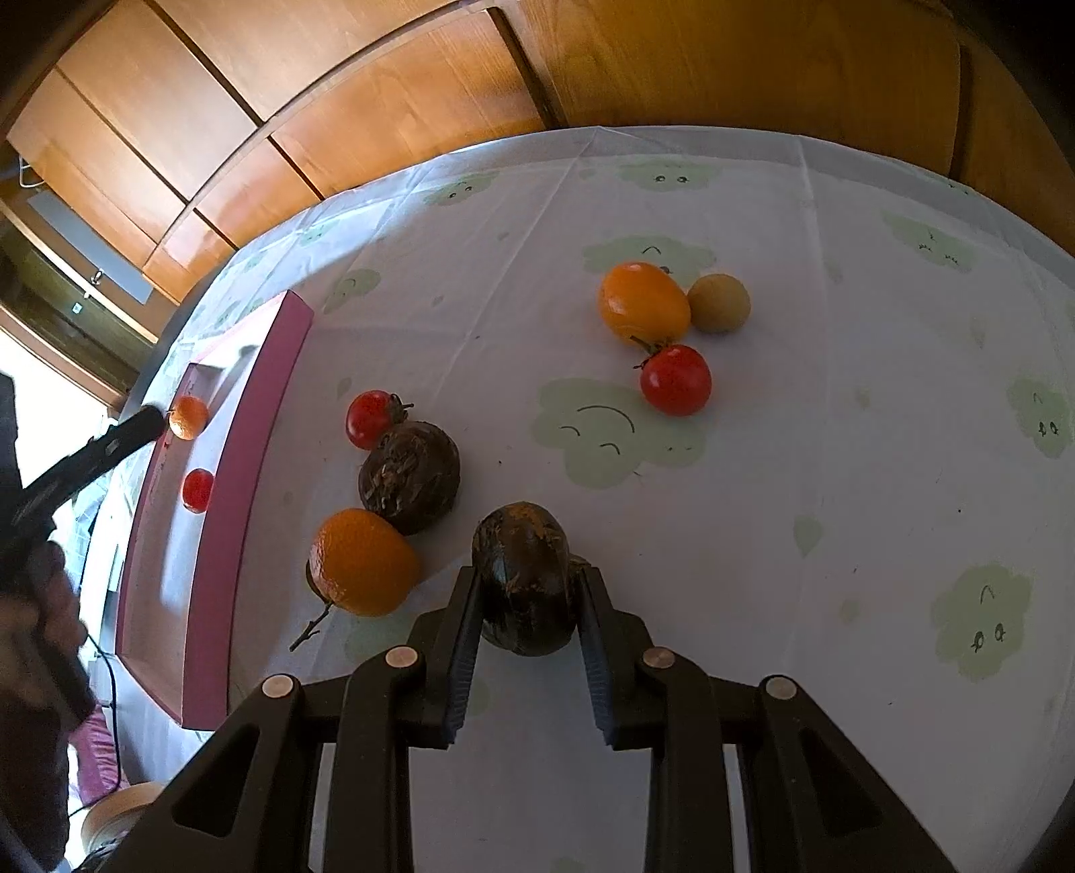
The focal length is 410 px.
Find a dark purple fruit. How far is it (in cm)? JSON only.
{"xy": [525, 584], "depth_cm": 10.2}
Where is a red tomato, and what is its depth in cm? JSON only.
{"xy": [197, 489], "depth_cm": 21.1}
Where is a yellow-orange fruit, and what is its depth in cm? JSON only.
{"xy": [644, 300], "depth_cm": 14.1}
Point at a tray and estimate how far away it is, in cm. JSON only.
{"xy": [255, 456], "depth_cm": 21.2}
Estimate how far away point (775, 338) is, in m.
0.143
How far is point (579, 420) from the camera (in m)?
0.160
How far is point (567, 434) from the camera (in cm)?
15.9
